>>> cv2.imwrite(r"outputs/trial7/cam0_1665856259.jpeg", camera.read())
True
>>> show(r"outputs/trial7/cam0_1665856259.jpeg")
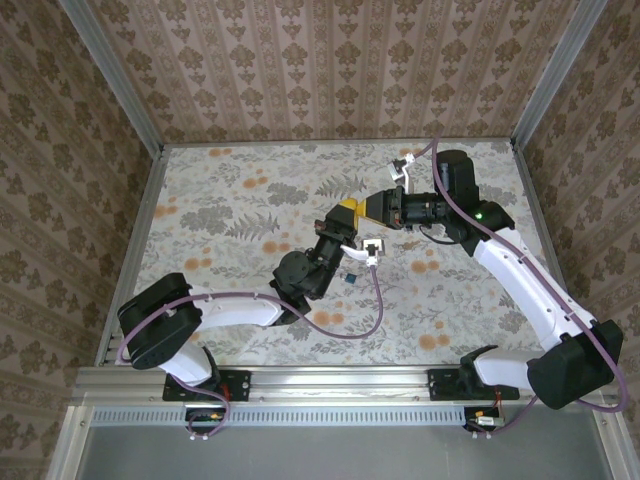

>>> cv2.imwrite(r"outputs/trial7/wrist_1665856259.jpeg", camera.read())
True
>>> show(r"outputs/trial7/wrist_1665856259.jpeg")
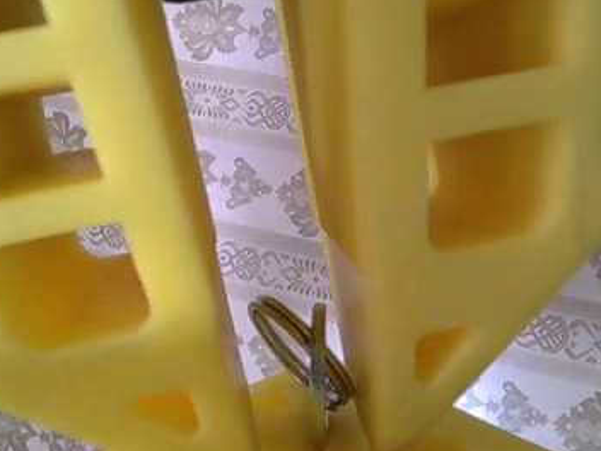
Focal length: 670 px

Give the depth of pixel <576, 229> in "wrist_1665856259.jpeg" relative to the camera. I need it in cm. 5.4 cm.
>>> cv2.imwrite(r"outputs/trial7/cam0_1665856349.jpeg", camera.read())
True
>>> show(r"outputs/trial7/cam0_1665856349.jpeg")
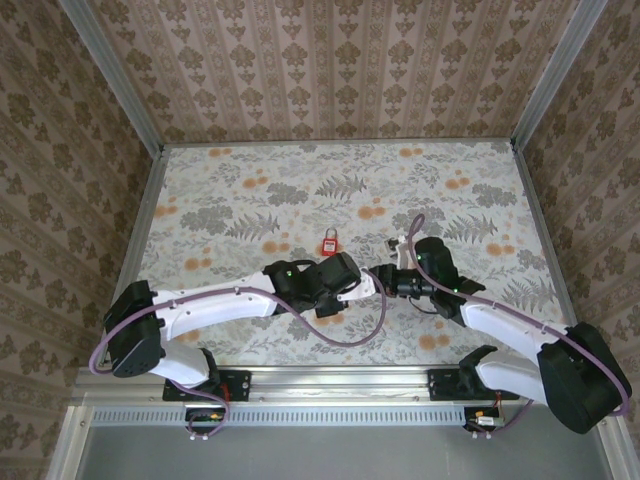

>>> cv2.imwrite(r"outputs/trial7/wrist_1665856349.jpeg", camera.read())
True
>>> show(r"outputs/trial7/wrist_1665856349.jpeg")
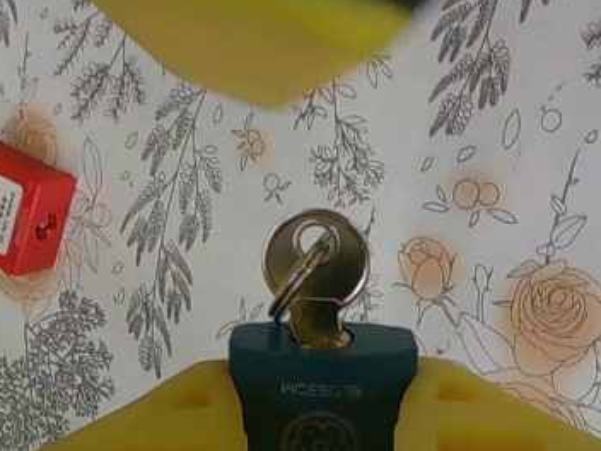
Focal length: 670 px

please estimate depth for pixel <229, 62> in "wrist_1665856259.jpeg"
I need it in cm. 60.8 cm.
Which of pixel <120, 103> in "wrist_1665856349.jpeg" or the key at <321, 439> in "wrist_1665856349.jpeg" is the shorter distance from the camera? The key at <321, 439> in "wrist_1665856349.jpeg".
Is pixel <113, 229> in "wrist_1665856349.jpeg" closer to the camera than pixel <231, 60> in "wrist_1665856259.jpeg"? Yes.
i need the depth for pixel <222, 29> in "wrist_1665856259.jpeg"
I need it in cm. 60.8 cm.
